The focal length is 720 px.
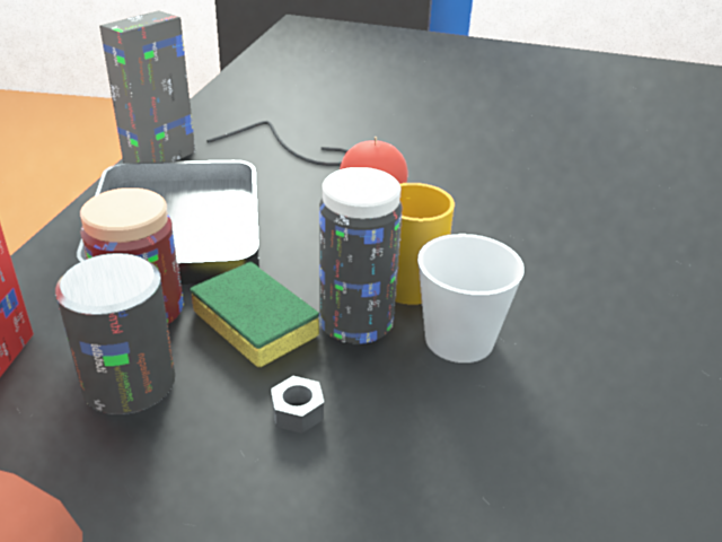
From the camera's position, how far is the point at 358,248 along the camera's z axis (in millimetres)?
593

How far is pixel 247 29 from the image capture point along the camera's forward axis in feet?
6.381

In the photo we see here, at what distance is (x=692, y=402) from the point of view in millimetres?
611

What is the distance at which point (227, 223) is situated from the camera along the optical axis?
81.8 cm

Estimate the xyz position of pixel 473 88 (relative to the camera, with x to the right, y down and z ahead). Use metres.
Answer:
(0.190, -0.308, 1.202)

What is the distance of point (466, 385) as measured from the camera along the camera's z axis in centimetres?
62.0

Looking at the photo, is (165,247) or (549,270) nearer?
(165,247)

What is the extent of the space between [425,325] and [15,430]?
34.4cm

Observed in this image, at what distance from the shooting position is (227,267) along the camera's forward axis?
721 millimetres

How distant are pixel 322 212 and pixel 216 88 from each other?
0.637 m

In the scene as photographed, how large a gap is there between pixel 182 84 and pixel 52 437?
498 mm

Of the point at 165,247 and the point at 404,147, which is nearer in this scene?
the point at 165,247

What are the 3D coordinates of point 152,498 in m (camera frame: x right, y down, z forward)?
(-0.148, 0.162, 0.518)

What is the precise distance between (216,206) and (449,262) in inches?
12.58

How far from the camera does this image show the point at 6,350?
616 millimetres

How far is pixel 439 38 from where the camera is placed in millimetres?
1416
